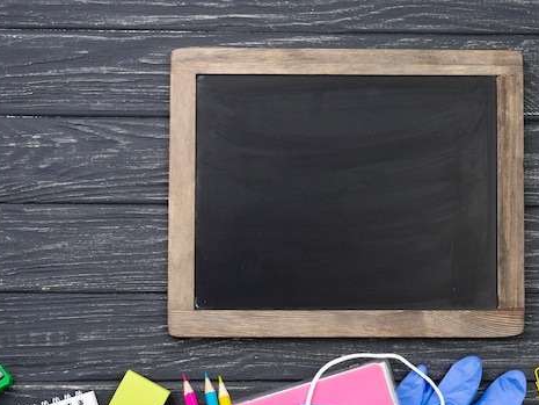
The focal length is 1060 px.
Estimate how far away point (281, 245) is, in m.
0.703
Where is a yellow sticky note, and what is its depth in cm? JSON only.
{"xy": [137, 402], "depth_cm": 69.9}
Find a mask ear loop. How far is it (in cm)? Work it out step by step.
Pixel: (378, 356)
Edge pixels: (321, 367), (438, 388)
Span in the image = sqrt((438 - 321)^2 + (388 - 367)^2) = 119 px
Actual span: about 7.8 cm
Distance = focal length * actual span / span in the image = 1060 * 7.8 / 119 = 69.5 cm
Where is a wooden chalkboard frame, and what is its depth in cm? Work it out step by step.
Pixel: (346, 319)
Edge pixels: (172, 190), (523, 201)
Span in the image = sqrt((523 - 172)^2 + (201 - 190)^2) = 351 px
Actual span: about 23.5 cm
Distance = focal length * actual span / span in the image = 1060 * 23.5 / 351 = 71.0 cm
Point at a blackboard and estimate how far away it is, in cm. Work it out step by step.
Pixel: (346, 195)
Edge pixels: (172, 195), (519, 192)
Span in the image = sqrt((519 - 172)^2 + (195 - 192)^2) = 347 px
Actual span: about 23.2 cm
Distance = focal length * actual span / span in the image = 1060 * 23.2 / 347 = 70.9 cm
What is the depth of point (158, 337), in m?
0.709
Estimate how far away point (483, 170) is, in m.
0.709
